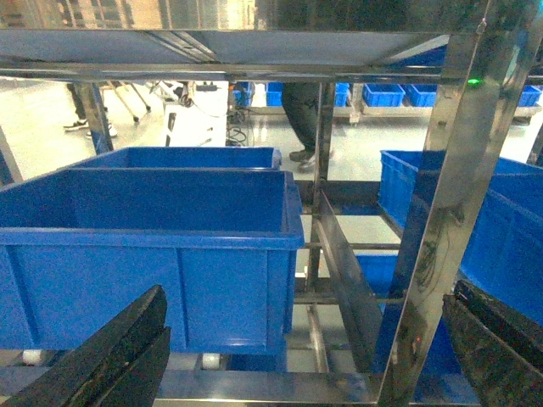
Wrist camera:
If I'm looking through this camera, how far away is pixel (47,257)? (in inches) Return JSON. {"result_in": 15.3}
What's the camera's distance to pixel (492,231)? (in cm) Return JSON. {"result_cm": 52.5}
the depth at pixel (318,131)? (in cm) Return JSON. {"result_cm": 96.2}
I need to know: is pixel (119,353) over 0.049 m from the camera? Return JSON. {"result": true}
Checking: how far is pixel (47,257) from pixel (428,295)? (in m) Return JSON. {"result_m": 0.406}
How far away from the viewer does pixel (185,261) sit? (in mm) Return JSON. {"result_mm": 386}
